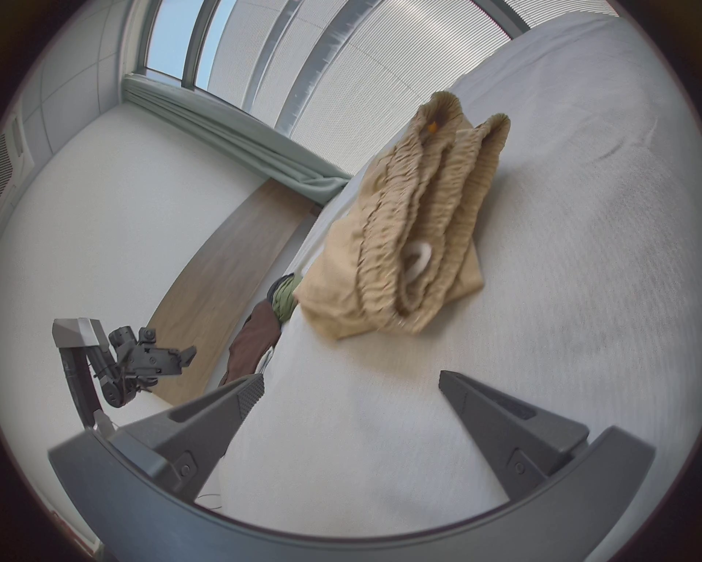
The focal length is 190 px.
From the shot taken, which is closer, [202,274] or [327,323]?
[327,323]

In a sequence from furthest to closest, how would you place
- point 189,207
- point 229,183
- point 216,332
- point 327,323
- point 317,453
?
point 229,183 → point 189,207 → point 216,332 → point 327,323 → point 317,453

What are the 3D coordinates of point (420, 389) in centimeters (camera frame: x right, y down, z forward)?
(3.4, 5.3, 8.2)

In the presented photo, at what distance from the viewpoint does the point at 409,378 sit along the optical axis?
0.091 meters

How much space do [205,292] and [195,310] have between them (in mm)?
99

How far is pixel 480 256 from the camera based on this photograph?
0.092 metres

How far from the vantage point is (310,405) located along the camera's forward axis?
154mm

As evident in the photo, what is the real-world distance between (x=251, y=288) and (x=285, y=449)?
921 millimetres

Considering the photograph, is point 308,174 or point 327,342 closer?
point 327,342

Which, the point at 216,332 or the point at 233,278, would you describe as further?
the point at 233,278

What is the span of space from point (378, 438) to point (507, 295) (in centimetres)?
9.5

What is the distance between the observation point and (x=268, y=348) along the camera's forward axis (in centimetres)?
38.7

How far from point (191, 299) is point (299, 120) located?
3.840 ft

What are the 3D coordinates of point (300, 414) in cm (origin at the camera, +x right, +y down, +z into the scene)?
(-4.9, 13.0, 16.0)

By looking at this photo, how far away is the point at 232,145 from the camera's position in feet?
3.221

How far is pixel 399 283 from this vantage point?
90 mm

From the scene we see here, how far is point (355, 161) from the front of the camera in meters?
1.079

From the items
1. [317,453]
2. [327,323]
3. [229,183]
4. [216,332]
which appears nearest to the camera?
[317,453]

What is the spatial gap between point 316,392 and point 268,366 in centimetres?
24.0

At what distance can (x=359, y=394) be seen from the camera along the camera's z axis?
0.115m

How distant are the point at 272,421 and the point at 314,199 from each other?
1.279m

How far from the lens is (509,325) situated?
0.062 m

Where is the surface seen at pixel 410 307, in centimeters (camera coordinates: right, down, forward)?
(2.9, 1.2, 8.9)
